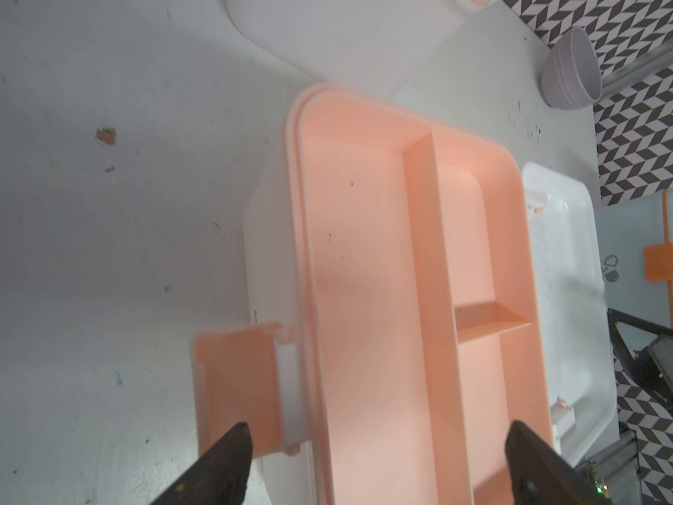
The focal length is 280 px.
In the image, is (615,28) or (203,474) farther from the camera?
(615,28)

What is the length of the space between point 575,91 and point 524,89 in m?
0.078

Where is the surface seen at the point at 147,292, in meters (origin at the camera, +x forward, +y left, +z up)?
(0.194, 0.122, -0.025)

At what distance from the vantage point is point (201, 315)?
8.08 inches

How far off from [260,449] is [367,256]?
3.52 inches

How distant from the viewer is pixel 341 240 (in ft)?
0.461

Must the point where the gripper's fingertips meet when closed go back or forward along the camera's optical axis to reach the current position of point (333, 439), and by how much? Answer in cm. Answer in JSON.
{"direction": "forward", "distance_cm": 3.9}

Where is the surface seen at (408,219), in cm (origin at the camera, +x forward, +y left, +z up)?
(16.0, -4.2, 1.8)

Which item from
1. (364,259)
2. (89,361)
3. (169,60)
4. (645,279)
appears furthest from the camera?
(645,279)

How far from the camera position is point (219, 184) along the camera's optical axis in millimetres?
225

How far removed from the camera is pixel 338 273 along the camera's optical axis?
13.8cm

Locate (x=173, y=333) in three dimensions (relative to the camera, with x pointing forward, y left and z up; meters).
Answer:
(0.197, 0.108, -0.052)

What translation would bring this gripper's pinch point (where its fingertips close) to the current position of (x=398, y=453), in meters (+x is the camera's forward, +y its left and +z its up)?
(0.049, -0.024, -0.043)

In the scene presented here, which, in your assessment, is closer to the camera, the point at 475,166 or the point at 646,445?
the point at 475,166

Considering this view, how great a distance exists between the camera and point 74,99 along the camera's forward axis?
196 mm

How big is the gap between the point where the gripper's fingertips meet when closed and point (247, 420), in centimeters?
3.8

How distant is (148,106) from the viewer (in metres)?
0.213

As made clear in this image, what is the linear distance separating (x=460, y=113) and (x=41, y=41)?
406 millimetres

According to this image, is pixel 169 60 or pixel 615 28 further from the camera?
pixel 615 28

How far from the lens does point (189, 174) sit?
8.55 inches

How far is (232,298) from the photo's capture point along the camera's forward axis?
0.709 ft

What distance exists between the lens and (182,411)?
191mm

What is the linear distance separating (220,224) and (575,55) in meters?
0.646

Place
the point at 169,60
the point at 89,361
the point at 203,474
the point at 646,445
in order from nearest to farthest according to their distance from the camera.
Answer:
the point at 203,474 → the point at 89,361 → the point at 169,60 → the point at 646,445

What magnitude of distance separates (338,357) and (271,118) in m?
0.203

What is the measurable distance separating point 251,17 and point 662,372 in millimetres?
398

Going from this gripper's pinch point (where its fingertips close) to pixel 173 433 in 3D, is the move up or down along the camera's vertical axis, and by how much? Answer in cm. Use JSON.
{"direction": "down", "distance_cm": 5.5}
